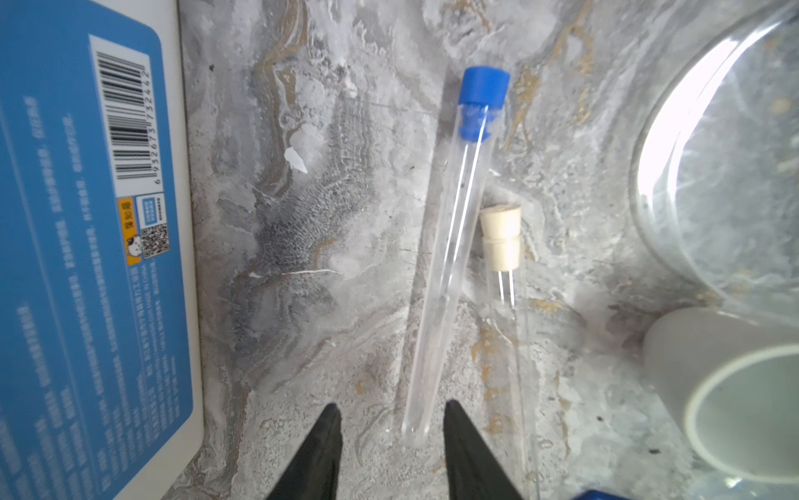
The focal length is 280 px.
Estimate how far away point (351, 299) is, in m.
0.14
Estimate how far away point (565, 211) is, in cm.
10.8
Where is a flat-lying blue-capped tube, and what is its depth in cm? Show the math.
Location: (449, 243)
Opposite edges: (404, 439), (489, 66)
Span in the image = sqrt((489 - 404)**2 + (439 - 66)**2) = 383 px
Physical span ~ 16.7 cm
Distance from the camera = focal length * physical span / span in the image = 280 * 16.7 / 383 = 12.2 cm
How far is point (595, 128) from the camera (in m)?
0.10
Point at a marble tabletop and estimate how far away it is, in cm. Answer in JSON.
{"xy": [303, 337], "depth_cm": 15.3}
